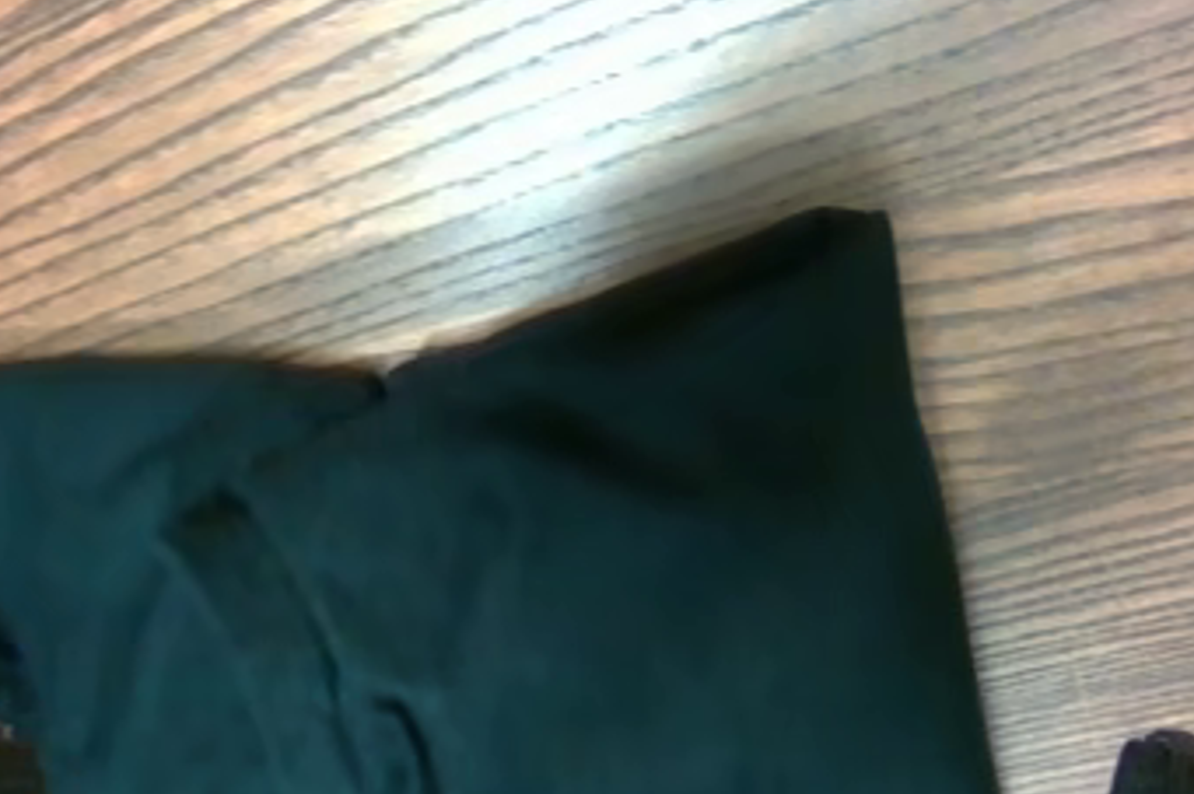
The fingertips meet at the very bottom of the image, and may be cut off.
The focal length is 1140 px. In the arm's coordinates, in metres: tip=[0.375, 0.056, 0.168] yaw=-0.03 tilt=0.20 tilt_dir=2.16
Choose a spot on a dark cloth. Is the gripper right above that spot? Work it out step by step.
Dark cloth: pixel (463, 641)
Going straight down, the gripper lands at: (668, 335)
Offset right in the image ≈ -0.047 m
Offset up in the image ≈ -0.076 m
Image right, in the arm's axes = (cos(yaw), sin(yaw)) = (cos(-0.03), sin(-0.03)) = (1.000, -0.030)
Image up, in the arm's axes = (-sin(yaw), cos(yaw)) = (0.030, 1.000)
Move = offset right × image right + offset up × image up = -0.047 × (1.000, -0.030) + (-0.076) × (0.030, 1.000) = (-0.049, -0.075) m
New position = tip + move = (0.375, 0.056) + (-0.049, -0.075) = (0.326, -0.019) m
Length of the move = √((-0.049)² + (-0.075)²) = 0.090 m
Lined up (within 0.02 m)? 0.090 ≥ 0.02, so no
